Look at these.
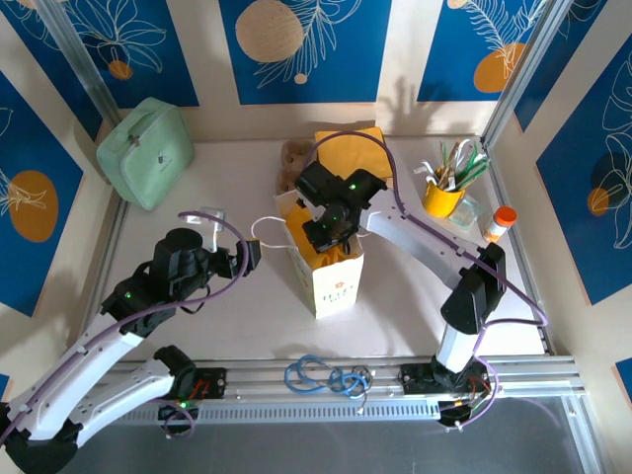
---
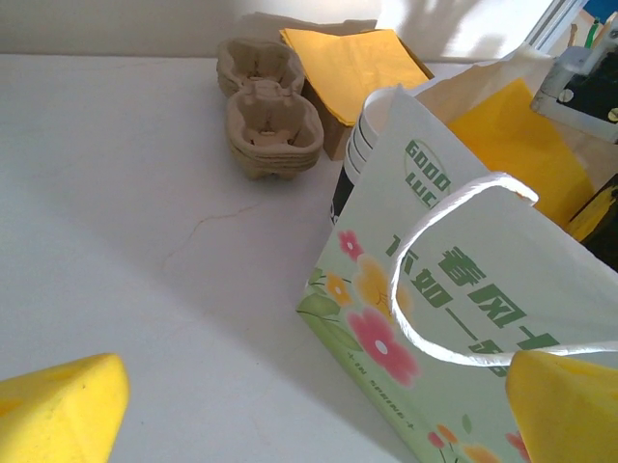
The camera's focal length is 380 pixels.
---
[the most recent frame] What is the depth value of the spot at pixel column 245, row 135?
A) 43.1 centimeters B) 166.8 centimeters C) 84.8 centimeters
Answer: A
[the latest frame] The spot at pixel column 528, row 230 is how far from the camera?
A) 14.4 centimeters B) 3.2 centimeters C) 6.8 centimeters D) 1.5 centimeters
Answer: A
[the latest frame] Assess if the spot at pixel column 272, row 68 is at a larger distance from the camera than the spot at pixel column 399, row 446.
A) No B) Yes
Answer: B
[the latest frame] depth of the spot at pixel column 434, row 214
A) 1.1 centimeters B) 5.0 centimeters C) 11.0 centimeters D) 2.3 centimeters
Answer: C
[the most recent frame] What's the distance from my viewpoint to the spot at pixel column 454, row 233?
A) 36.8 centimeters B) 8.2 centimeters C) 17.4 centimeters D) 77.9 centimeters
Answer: C
